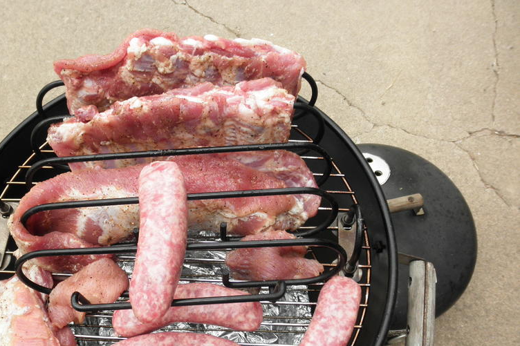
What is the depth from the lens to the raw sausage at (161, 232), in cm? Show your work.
Edge pixels: (166, 161), (152, 323)
True size across the view: about 13.3 cm
Size in the image = sqrt((166 - 152)^2 + (323 - 161)^2) = 163 px
Focal length: about 500 px
Distance from the camera = focal length * true size / size in the image = 500 * 13.3 / 163 = 40.8 cm
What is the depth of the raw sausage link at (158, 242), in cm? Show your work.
Edge pixels: (167, 160), (152, 324)
True size across the view: about 13.4 cm
Size in the image = sqrt((167 - 152)^2 + (324 - 160)^2) = 165 px
Distance from the camera = focal length * true size / size in the image = 500 * 13.4 / 165 = 40.6 cm
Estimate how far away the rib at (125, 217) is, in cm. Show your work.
Edge pixels: (9, 231), (313, 174)
True size across the view: about 29.9 cm
Size in the image = sqrt((313 - 9)^2 + (231 - 174)^2) = 309 px
Distance from the camera = focal length * true size / size in the image = 500 * 29.9 / 309 = 48.4 cm
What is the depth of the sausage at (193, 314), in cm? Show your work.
Edge pixels: (113, 312), (261, 305)
True size across the view: about 13.6 cm
Size in the image = sqrt((261 - 113)^2 + (312 - 305)^2) = 148 px
Distance from the camera = focal length * true size / size in the image = 500 * 13.6 / 148 = 45.9 cm
